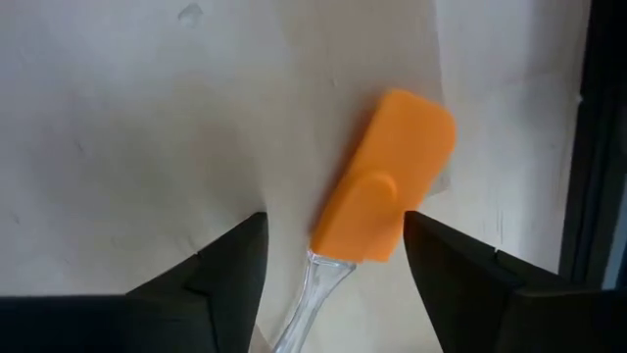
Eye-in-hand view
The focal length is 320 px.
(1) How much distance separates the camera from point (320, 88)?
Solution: ~92 mm.
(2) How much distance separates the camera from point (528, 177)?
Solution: ~123 mm.
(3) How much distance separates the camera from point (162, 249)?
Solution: ~104 mm.
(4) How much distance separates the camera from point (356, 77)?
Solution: ~93 mm.
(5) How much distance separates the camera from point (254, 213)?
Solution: ~103 mm.
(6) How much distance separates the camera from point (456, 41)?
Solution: ~94 mm.
